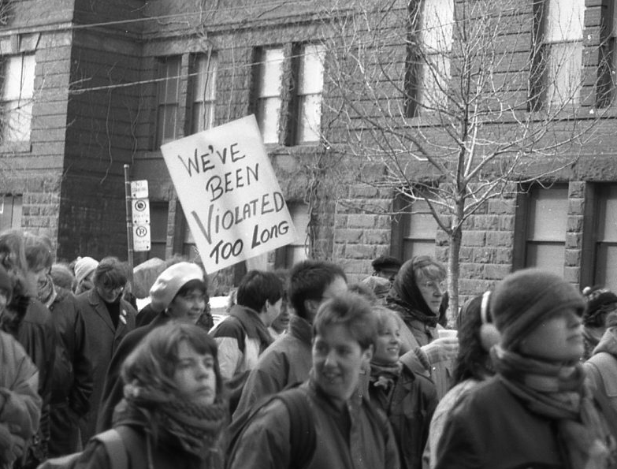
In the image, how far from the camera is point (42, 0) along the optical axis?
31.8 metres

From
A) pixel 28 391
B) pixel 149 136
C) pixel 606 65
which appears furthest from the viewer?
pixel 149 136

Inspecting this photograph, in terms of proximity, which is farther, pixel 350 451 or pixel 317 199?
pixel 317 199

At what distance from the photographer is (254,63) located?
93.8ft

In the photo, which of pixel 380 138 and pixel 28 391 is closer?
pixel 28 391

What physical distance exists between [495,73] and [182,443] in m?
18.6

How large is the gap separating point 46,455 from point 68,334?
1.38 meters

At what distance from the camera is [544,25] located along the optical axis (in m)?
22.5

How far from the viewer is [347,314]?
15.5 feet

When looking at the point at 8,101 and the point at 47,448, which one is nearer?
the point at 47,448

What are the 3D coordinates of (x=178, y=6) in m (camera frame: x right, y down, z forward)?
(-2.85, -4.99, 30.49)

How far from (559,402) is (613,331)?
3.03 metres

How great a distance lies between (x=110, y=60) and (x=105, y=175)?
258 cm

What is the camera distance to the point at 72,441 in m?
8.91

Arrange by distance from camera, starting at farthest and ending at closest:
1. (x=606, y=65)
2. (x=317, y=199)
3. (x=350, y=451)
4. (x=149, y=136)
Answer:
(x=149, y=136) > (x=317, y=199) > (x=606, y=65) > (x=350, y=451)

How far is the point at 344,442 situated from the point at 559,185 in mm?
18195

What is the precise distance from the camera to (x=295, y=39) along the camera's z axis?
27.8 metres

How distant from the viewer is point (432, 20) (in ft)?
77.6

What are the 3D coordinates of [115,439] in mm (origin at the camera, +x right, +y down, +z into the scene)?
(-584, 620, 4183)

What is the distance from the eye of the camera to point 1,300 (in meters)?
5.83

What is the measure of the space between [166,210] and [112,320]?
69.1 ft

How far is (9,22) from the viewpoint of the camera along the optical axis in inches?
1293

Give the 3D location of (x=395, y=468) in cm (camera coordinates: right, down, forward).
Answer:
(30, 82, 483)
